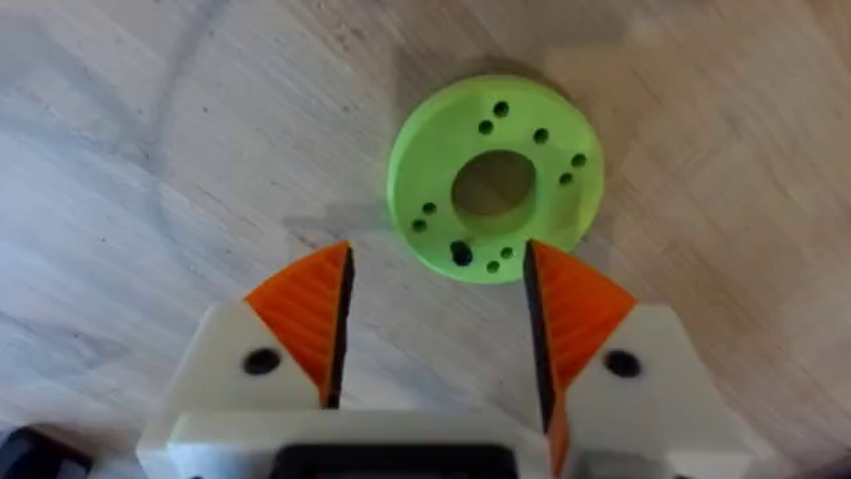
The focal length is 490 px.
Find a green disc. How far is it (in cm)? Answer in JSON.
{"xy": [495, 113], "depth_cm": 18.3}
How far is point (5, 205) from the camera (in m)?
0.207
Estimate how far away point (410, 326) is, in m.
0.249
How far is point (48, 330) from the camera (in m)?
0.238
